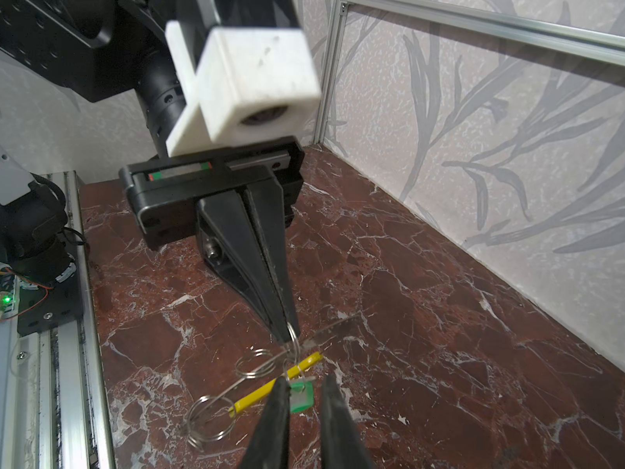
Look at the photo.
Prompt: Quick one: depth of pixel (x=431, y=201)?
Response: Roughly 71.7 cm.

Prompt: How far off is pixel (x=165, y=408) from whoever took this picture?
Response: Around 31.6 cm.

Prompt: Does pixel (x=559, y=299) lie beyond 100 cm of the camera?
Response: No

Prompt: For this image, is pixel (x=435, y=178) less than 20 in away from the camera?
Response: No

